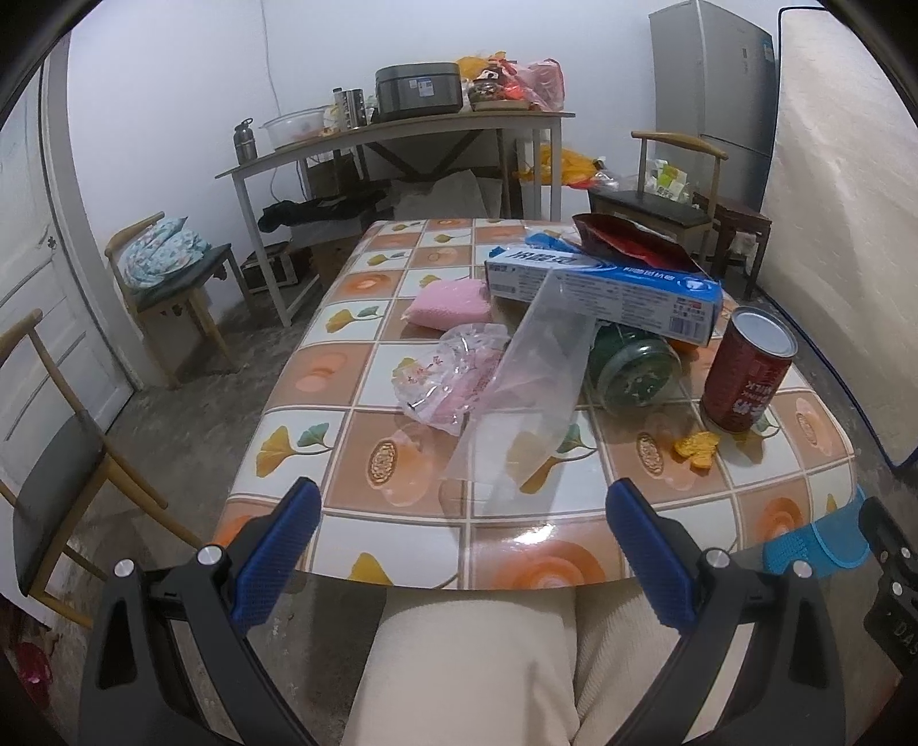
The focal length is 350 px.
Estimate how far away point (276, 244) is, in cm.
157.5
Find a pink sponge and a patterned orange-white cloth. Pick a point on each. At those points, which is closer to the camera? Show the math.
Pink sponge: pixel (447, 304), depth: about 33.8 cm
Patterned orange-white cloth: pixel (396, 524), depth: about 21.0 cm
Compare the depths: 21.0 < 33.8
Answer: patterned orange-white cloth
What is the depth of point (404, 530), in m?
0.207
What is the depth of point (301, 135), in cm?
91.0
